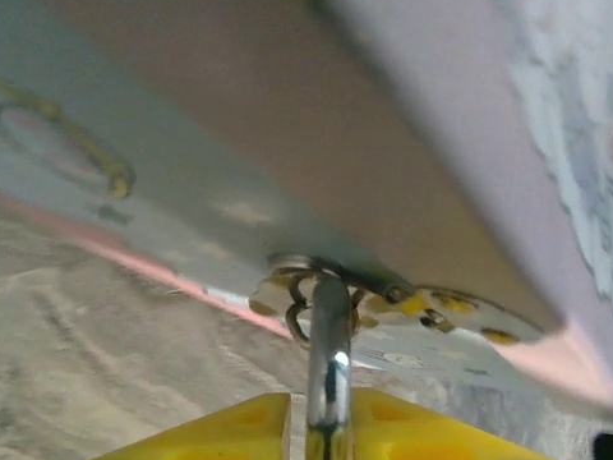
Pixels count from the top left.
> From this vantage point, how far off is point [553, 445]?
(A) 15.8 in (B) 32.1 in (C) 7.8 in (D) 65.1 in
(A)
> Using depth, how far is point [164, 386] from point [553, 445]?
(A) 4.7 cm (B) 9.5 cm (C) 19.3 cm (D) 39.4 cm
(D)
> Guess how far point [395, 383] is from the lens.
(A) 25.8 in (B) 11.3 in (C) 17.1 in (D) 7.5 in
(D)
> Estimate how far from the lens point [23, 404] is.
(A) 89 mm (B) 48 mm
(A)
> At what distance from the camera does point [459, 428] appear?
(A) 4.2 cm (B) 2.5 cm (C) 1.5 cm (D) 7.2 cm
(D)
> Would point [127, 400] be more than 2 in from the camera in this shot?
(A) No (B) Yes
(B)
